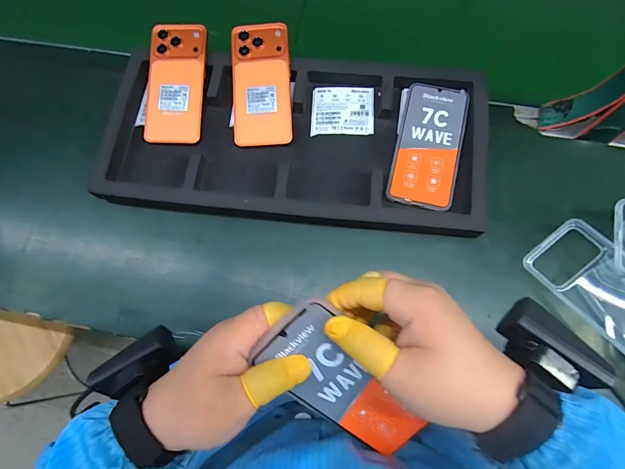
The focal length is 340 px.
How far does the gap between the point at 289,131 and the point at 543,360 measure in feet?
1.181

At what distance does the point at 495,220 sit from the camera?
0.424 m

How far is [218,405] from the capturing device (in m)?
0.237

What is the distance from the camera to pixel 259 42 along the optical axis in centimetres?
45.8

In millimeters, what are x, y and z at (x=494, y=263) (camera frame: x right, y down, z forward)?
(219, 35, 414)

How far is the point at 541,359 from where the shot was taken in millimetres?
230

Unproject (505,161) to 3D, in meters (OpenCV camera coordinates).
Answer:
(0.251, -0.095, 0.447)

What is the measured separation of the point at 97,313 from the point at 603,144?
68.1cm

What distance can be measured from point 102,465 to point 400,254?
34.3 centimetres

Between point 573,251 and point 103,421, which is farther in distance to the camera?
point 573,251

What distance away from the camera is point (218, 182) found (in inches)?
16.99

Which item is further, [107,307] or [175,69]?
[175,69]

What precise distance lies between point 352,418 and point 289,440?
0.056m

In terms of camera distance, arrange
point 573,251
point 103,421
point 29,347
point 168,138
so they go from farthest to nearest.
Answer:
point 29,347 → point 168,138 → point 573,251 → point 103,421

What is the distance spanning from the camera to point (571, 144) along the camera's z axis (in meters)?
0.454

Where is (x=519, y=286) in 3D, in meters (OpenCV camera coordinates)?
(0.246, 0.062, 0.407)

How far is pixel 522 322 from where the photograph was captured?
244 millimetres

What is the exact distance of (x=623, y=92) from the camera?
37.6 centimetres

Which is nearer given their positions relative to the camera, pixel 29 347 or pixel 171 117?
pixel 171 117

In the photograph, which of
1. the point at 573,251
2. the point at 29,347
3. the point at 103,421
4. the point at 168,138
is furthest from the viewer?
the point at 29,347

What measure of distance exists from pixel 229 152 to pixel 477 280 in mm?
352

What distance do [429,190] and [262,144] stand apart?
0.727 ft

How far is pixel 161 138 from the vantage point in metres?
0.456
